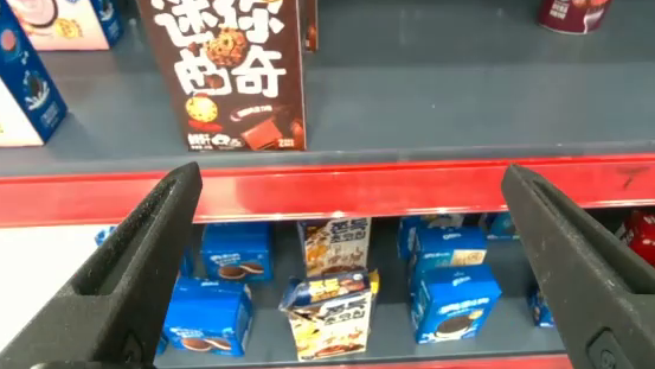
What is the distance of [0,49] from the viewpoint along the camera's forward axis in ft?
0.855

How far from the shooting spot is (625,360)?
73mm

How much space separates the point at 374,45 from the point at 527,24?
0.172m

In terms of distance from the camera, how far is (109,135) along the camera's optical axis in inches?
12.09

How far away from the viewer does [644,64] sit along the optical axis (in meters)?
0.368

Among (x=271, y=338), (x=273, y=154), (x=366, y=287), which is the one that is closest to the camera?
(x=273, y=154)

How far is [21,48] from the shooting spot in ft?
0.920

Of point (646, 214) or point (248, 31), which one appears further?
point (646, 214)

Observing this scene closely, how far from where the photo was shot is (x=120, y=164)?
288mm

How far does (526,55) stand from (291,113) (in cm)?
24.9

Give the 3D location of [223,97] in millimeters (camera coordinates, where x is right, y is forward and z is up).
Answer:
(-74, 277, 61)

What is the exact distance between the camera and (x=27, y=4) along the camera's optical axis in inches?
14.85

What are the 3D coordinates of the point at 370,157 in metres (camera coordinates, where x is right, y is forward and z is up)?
(0.031, 0.288, 0.019)

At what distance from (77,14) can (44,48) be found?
2.25 inches

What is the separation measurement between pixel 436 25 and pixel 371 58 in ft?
0.323

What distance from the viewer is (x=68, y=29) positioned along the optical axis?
393 millimetres
